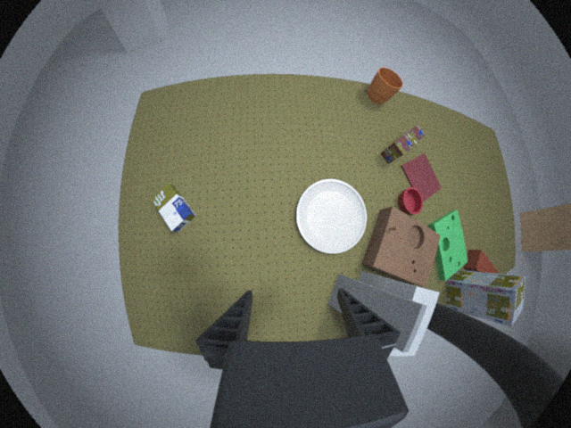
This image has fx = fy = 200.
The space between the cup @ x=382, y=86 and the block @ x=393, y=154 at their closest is 92 millimetres.
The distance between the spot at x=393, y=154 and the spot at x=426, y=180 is 133 millimetres.
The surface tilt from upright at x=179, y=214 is 89 degrees.
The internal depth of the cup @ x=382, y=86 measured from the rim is 79 millimetres.
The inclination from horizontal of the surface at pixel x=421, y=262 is 0 degrees.
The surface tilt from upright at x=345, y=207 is 90 degrees.
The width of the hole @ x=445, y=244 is 35 millimetres.
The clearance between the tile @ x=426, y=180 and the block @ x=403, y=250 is 62 millimetres.
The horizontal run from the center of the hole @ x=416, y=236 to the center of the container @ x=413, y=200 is 82 millimetres.
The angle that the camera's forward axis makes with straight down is 9 degrees.
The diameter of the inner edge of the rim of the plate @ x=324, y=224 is 135 millimetres.
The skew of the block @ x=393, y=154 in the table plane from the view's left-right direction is 37 degrees.
